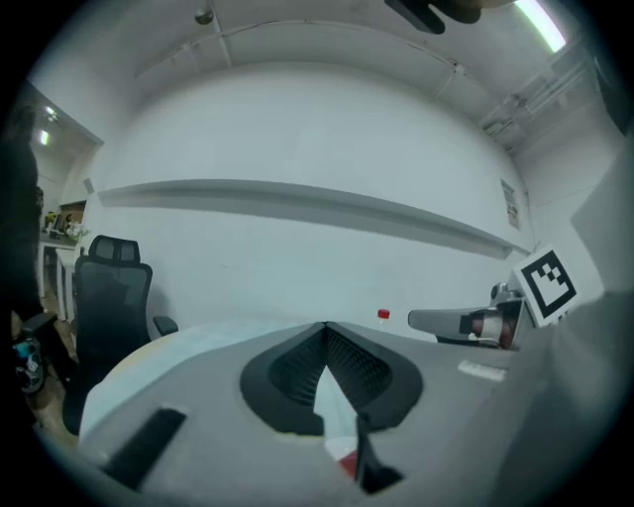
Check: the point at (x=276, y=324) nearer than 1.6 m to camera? yes
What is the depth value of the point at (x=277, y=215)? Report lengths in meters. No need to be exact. Maybe 0.90 m.
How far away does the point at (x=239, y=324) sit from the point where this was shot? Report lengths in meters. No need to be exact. The point at (x=239, y=324) sits about 0.61 m away.
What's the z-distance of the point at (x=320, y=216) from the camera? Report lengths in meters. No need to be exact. Roughly 0.91 m.
